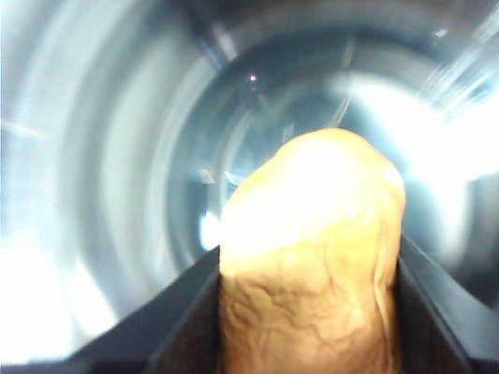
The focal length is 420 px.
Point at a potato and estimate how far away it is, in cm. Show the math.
Position in the image: (311, 223)
Opposite edges: (220, 250), (397, 254)
Size in pixels = √((397 - 220)² + (254 - 250)²) = 177 px
Real size ≈ 4.1 cm
Depth = focal length · real size / size in pixels = 420 · 4.1 / 177 = 9.7 cm
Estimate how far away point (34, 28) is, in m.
0.144
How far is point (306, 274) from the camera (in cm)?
8.8
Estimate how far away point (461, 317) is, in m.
0.081
